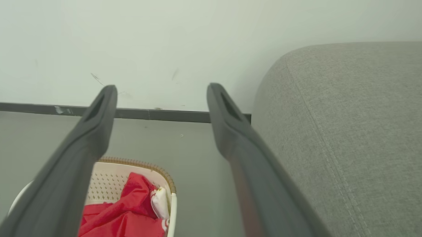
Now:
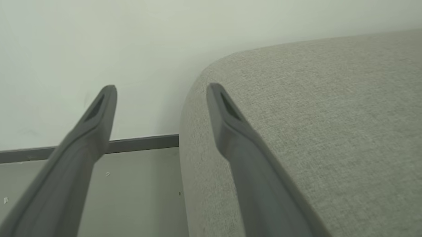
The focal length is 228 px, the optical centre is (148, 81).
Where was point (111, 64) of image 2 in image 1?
[203, 47]
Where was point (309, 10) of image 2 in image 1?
[379, 17]
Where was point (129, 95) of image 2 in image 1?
[211, 73]
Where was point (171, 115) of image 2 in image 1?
[242, 95]
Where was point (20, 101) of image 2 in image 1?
[126, 70]
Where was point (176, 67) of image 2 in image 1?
[255, 54]
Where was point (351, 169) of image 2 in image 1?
[384, 107]
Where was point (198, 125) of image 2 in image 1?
[279, 89]
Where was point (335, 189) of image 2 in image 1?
[372, 115]
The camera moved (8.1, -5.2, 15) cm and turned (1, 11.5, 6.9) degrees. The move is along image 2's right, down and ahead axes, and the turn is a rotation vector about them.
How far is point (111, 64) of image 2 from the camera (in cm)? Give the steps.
In image 1: (203, 47)
Lens distortion: small
With the camera's turn undone = (203, 47) rotated by (-1, -11.5, -6.9) degrees = (152, 48)
Disparity in x = 152 - 111 = 41 px
Pixels from centre = 152 - 148 = 4 px
Depth = (focal length * move right - pixels from centre * move ahead) / disparity = (228 * 8.1 - 4 * 15) / 41 = (1846.8 - 60) / 41 = 1786.8 / 41 = 43.6 cm
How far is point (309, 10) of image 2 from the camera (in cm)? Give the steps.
In image 1: (379, 17)
Lens distortion: too large to triangulate
Estimated depth ≈ 37.7 cm
